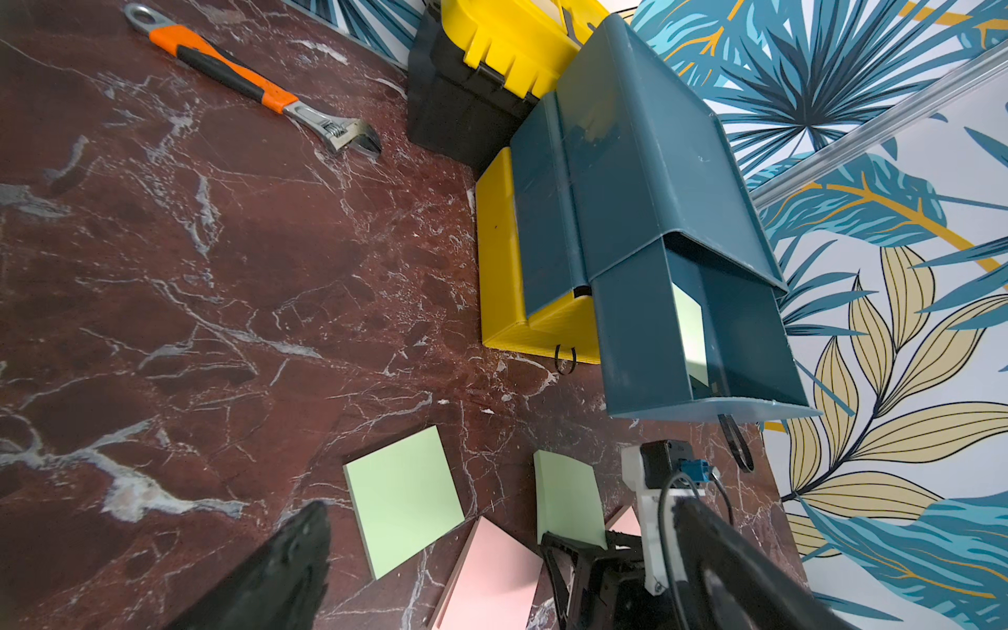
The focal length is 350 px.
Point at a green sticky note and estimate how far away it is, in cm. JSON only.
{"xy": [404, 495], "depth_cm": 27.9}
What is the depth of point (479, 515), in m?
0.318
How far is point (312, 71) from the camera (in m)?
0.375
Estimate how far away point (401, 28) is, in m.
0.450
